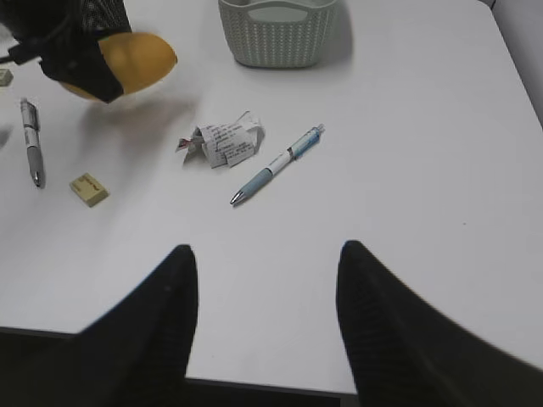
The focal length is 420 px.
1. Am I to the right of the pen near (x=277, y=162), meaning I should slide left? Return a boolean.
False
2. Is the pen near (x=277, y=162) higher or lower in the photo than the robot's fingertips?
Higher
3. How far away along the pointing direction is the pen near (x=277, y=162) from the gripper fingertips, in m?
0.299 meters
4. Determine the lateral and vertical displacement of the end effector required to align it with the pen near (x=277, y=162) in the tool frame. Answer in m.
Right: 0.013 meters, then down: 0.079 meters
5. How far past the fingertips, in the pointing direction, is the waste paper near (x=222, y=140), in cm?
30.0 centimeters
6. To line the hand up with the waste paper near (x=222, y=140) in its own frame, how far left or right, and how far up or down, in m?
Left: 0.041 meters, then down: 0.056 meters
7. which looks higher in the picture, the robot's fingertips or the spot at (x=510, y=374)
The robot's fingertips
